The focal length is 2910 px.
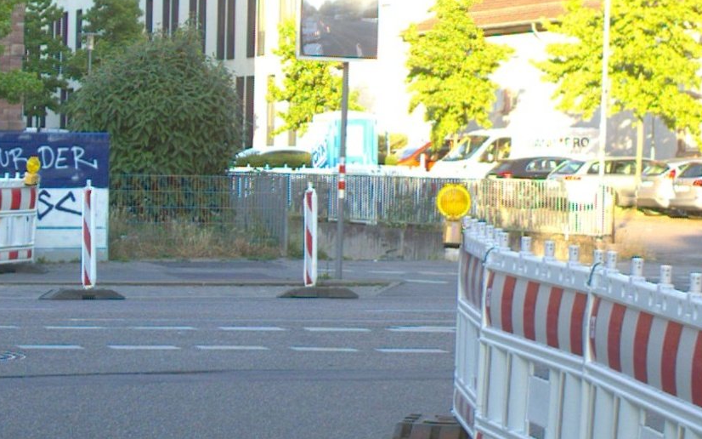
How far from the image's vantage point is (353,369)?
20420mm

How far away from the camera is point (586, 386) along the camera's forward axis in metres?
11.9

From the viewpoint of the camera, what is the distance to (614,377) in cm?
1136

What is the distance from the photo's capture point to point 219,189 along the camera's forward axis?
39569 mm

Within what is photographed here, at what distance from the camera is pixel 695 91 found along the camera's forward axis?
7501cm

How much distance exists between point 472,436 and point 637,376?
4.40 metres

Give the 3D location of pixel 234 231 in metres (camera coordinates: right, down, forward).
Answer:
(-1.60, 0.16, 39.80)

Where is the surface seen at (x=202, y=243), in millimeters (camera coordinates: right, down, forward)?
(-1924, 317, 37757)

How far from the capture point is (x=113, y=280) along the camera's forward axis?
30.8 m

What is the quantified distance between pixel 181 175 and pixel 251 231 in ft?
4.26

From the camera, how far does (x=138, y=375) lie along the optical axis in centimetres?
1945

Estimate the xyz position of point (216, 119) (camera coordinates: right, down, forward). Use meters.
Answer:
(-1.81, -1.33, 39.13)

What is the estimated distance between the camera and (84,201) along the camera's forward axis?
36.4 m

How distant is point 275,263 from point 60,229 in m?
4.26

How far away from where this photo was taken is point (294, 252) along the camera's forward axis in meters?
38.2

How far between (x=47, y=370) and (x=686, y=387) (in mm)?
10083
